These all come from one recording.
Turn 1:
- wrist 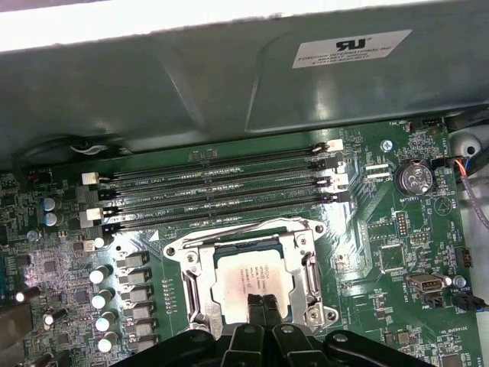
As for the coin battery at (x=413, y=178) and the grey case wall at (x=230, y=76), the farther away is the coin battery.
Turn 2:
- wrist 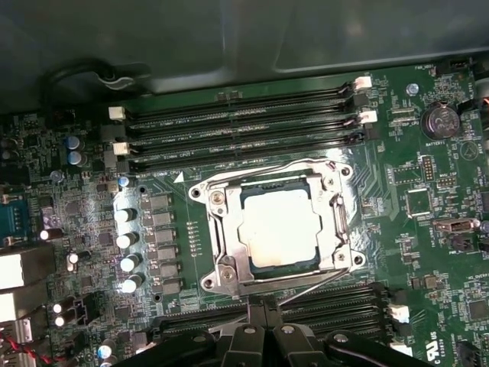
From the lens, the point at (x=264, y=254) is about 18 centimeters away.
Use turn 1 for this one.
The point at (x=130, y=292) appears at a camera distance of 18 centimeters.
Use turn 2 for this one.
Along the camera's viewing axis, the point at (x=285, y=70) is 18 centimeters out.
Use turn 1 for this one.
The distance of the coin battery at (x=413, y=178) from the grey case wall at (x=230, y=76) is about 15 centimeters.
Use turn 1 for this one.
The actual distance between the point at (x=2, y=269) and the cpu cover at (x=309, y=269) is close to 19 centimeters.
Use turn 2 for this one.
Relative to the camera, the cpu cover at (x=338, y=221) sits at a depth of 18 centimeters.
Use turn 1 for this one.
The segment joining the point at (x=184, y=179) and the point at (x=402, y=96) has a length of 13 centimeters.
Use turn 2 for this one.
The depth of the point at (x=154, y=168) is 18 centimeters.
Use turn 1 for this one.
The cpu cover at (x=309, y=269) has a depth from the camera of 19 centimeters.
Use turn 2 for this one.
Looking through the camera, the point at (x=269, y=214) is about 18 centimeters away.
